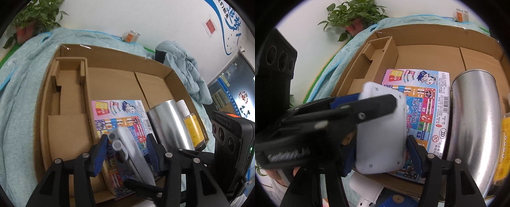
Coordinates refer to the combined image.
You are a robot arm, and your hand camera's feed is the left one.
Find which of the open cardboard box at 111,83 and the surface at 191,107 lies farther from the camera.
The surface at 191,107 is more distant.
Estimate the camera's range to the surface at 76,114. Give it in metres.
I'd estimate 0.163 m.
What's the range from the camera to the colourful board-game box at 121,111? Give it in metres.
0.221 m.
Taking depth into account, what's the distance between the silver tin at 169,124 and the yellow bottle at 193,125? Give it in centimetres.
I get 10.6 cm.
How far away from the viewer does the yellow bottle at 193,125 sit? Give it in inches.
The yellow bottle at 193,125 sits about 9.7 in away.
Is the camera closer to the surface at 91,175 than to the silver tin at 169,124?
Yes
